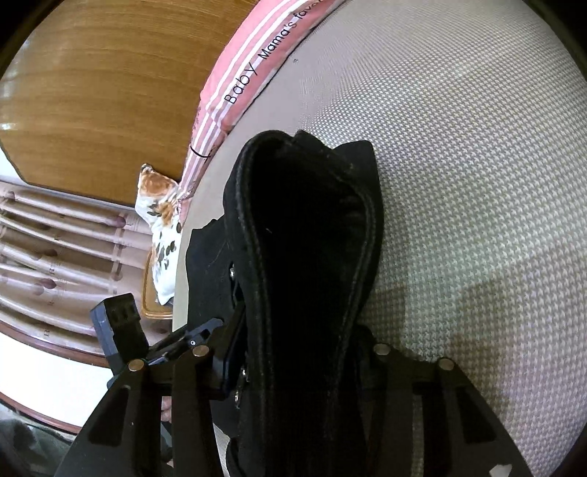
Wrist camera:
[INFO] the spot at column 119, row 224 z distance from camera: 101.3 centimeters
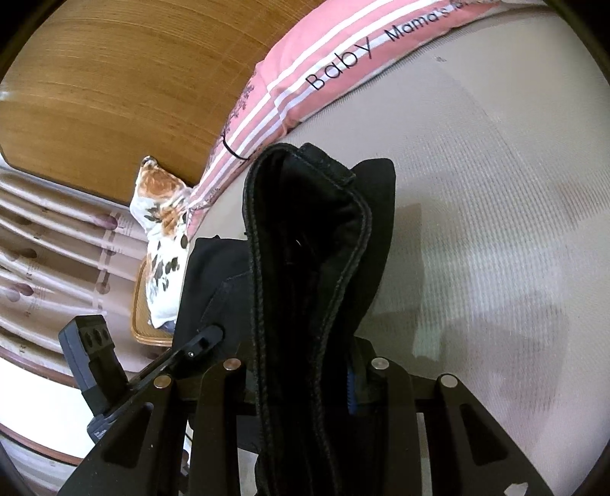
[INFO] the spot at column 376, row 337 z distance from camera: 14.6 centimeters
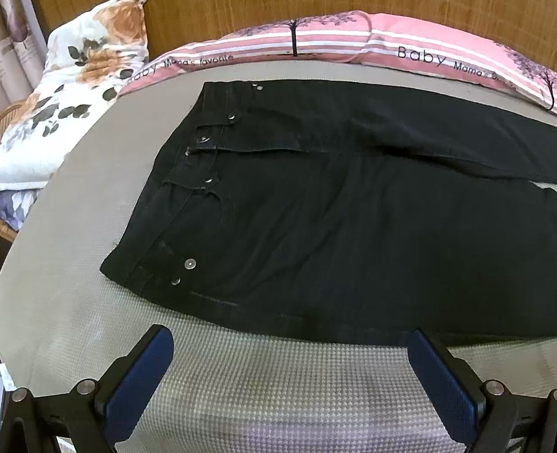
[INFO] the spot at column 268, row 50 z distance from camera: 45.9 centimeters
